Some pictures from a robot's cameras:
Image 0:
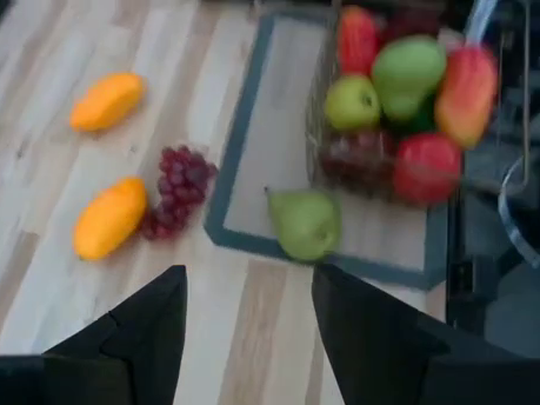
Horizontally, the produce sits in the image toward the left.
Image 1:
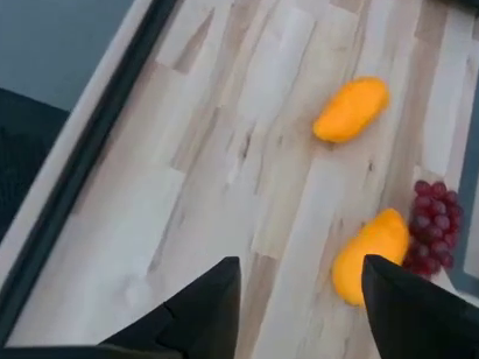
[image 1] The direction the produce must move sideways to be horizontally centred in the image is left.
